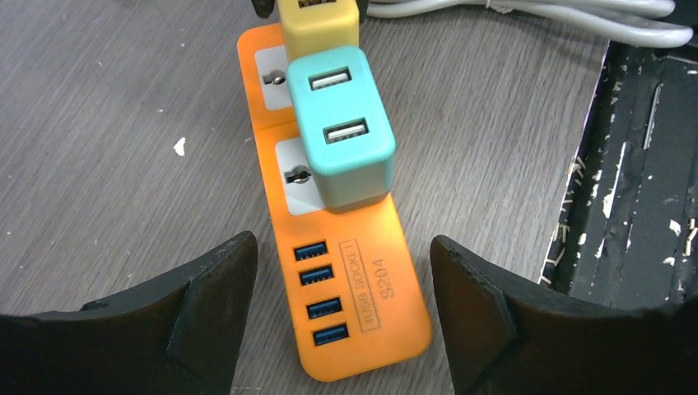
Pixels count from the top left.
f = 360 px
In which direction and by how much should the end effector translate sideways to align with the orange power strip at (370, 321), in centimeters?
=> Right 1.0 cm
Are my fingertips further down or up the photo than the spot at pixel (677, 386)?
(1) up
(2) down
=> (1)
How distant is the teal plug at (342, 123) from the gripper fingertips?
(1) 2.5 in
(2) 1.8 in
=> (1)
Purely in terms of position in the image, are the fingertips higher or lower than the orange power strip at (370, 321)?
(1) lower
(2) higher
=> (2)
